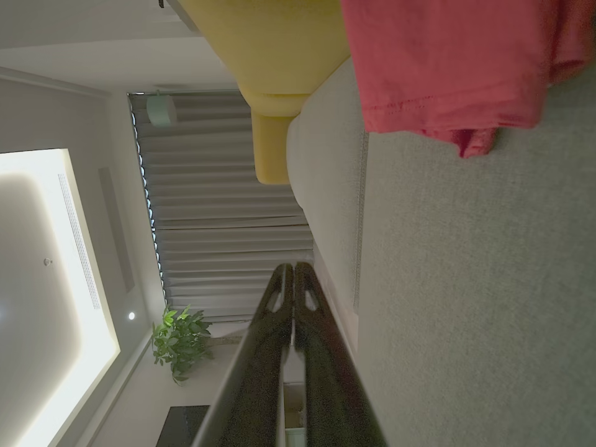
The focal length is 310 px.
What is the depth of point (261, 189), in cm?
368.9
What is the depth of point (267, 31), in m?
0.541
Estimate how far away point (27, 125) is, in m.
2.248
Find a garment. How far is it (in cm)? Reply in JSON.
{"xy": [460, 59], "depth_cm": 13.2}
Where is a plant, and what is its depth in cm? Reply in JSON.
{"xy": [181, 334], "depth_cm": 334.9}
